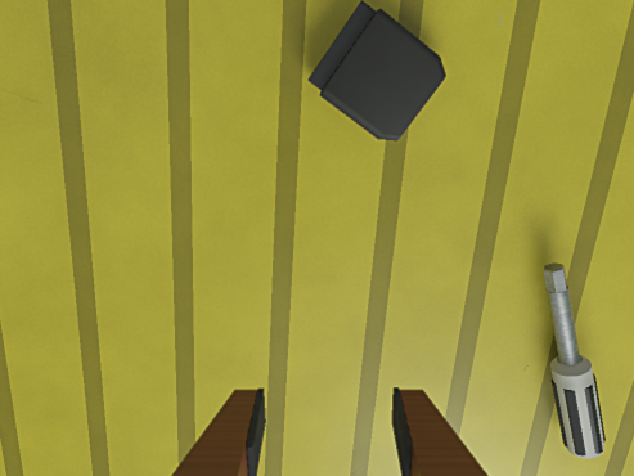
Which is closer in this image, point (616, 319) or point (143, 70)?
point (143, 70)

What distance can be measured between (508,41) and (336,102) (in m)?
0.067

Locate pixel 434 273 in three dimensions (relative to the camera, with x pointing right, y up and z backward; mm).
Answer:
(49, -15, -212)

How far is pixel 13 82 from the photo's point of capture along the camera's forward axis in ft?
0.611

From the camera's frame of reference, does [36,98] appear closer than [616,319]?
Yes

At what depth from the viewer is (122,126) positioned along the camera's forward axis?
0.629 ft

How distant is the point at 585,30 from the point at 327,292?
0.458 ft

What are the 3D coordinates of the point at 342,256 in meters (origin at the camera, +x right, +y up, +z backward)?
(0.011, -0.008, -0.209)

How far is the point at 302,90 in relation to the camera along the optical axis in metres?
0.188

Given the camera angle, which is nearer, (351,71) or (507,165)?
(351,71)

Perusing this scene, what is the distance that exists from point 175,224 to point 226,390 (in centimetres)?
8.1

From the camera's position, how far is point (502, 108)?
7.52 inches

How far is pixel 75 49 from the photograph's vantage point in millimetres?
183

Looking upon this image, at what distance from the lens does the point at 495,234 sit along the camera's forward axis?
0.207 meters

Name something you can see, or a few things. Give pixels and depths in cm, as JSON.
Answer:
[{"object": "screwdriver", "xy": [572, 375], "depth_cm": 21.0}, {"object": "plug", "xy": [378, 73], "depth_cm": 17.7}]

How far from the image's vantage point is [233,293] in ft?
0.702

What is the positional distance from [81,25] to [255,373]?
0.512 ft

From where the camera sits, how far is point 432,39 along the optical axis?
0.600 ft
